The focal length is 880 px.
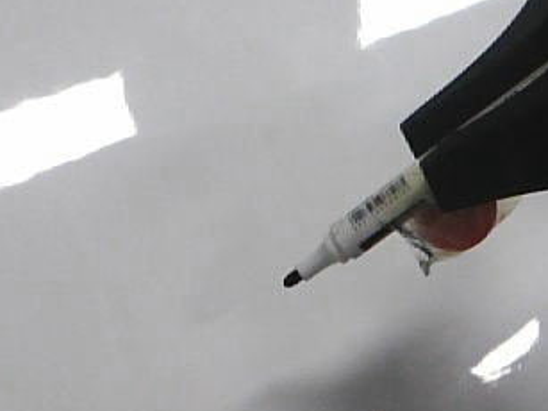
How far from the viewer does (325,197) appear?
397 millimetres

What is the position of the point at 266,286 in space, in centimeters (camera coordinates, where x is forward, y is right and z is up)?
(36.6, -0.3, -3.4)

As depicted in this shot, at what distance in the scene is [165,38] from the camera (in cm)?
39.7

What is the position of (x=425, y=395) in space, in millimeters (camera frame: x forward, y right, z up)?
(376, 66, -83)

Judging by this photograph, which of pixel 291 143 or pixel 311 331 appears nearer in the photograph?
pixel 311 331

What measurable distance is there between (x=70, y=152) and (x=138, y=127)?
3.1 centimetres

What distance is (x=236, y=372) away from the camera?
344mm

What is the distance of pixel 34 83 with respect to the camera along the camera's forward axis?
36.1 centimetres

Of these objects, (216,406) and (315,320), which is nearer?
(216,406)

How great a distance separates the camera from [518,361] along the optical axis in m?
0.406

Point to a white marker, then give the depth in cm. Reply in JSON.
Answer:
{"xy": [375, 206], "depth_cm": 28.3}

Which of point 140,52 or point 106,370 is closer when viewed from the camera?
point 106,370

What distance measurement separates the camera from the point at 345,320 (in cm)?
37.4

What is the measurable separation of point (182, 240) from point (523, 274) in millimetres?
178

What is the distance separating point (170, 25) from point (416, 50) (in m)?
0.133

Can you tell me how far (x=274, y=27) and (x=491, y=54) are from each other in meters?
0.166

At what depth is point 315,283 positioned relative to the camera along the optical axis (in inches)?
14.80

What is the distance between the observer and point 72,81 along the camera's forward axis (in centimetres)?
36.9
